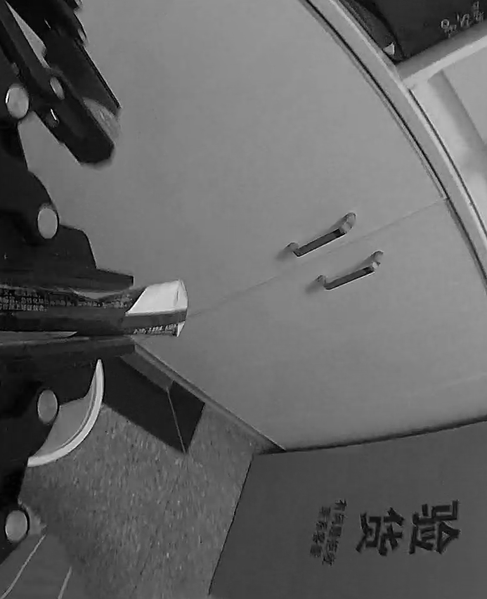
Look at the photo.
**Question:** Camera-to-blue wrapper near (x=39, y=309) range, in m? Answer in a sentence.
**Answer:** Along the camera's viewing axis, the blue wrapper near (x=39, y=309) is 0.096 meters out.

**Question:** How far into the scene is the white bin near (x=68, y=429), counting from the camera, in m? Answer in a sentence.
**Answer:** Seen from the camera, the white bin near (x=68, y=429) lies at a depth of 0.531 meters.

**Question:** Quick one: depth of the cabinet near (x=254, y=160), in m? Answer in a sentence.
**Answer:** The picture puts the cabinet near (x=254, y=160) at a depth of 0.447 meters.

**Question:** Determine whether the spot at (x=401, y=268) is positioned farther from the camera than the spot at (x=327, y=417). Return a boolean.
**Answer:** false

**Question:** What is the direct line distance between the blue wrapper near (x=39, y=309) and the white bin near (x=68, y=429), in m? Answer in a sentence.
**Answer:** The distance from the blue wrapper near (x=39, y=309) to the white bin near (x=68, y=429) is 0.521 meters.

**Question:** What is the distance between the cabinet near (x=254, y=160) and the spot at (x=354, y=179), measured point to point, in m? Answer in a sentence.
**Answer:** The actual distance between the cabinet near (x=254, y=160) and the spot at (x=354, y=179) is close to 0.119 meters.

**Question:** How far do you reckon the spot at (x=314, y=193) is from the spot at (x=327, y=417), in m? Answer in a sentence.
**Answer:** The distance separating the spot at (x=314, y=193) and the spot at (x=327, y=417) is roughly 0.565 meters.

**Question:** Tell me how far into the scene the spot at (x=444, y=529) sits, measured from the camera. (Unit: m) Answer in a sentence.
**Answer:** From the viewpoint of this photo, the spot at (x=444, y=529) is 0.564 meters away.

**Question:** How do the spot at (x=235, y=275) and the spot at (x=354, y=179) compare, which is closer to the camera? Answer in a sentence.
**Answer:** Of the spot at (x=235, y=275) and the spot at (x=354, y=179), the lower depth value goes to the spot at (x=354, y=179).

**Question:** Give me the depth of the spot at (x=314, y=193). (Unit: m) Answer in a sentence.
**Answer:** The distance from the camera to the spot at (x=314, y=193) is 0.458 meters.

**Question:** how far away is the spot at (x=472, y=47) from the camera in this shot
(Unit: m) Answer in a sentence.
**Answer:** In camera coordinates, the spot at (x=472, y=47) has a depth of 0.347 meters.

